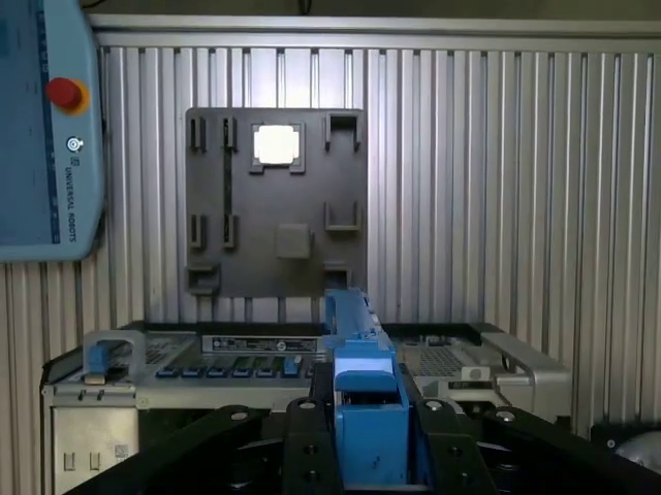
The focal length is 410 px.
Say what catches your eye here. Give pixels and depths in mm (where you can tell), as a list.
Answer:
- teach pendant (48, 125): 425 mm
- grey fixture plate (275, 237)
- disk (364, 396): 119 mm

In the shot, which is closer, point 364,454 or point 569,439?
point 569,439

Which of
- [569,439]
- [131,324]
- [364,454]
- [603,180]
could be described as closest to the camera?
[569,439]

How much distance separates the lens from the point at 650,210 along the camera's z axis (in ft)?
1.592

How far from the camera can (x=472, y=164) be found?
0.476 metres

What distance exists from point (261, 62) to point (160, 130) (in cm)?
14.1

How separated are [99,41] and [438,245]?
45.5cm

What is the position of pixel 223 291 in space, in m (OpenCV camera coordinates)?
(-0.123, 0.045, 0.469)

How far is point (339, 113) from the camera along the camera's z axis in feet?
1.411

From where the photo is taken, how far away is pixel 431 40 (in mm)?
470

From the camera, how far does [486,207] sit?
0.478m

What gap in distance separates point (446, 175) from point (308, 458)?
44.1 centimetres

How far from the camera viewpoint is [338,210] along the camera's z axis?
46.9 centimetres

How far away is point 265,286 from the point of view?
0.472m

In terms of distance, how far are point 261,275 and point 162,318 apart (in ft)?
0.416

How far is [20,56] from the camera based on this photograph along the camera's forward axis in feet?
1.379

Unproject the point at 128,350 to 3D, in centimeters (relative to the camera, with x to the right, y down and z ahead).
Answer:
(-18.2, 8.9, 36.5)

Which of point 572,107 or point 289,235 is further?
point 572,107
